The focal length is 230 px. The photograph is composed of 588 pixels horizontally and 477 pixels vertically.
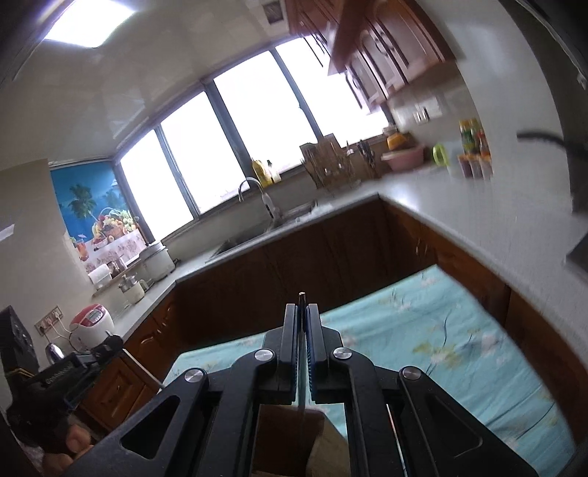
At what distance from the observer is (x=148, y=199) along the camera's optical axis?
1.713 metres

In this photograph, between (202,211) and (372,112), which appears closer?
(372,112)

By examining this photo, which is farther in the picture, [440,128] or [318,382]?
[440,128]

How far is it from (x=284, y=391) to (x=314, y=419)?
0.124 metres

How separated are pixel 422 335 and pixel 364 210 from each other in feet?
2.753

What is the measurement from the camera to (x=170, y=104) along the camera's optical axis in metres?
1.393

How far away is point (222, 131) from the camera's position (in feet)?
4.895

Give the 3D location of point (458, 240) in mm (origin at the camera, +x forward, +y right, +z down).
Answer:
(405, 350, -24)

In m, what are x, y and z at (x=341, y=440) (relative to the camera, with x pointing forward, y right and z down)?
(0.160, 0.042, 0.186)

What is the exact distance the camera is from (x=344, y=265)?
3.818ft

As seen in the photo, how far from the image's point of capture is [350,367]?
6.9cm

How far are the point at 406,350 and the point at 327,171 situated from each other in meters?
1.235

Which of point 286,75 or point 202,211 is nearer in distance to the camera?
point 286,75

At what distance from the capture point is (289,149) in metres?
1.558

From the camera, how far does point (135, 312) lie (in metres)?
1.035

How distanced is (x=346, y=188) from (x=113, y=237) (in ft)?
6.193

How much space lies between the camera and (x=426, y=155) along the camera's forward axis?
1.174 m
